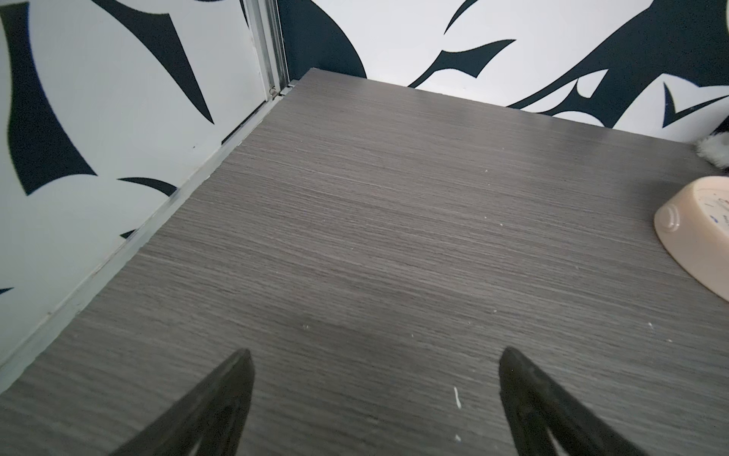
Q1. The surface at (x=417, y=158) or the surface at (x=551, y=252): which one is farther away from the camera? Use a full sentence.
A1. Between the surface at (x=417, y=158) and the surface at (x=551, y=252), the object deeper in the scene is the surface at (x=417, y=158).

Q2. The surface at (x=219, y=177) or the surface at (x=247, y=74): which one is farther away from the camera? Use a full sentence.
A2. Between the surface at (x=219, y=177) and the surface at (x=247, y=74), the object deeper in the scene is the surface at (x=247, y=74).

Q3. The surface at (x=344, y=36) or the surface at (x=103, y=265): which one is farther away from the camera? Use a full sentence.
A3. Between the surface at (x=344, y=36) and the surface at (x=103, y=265), the object deeper in the scene is the surface at (x=344, y=36).

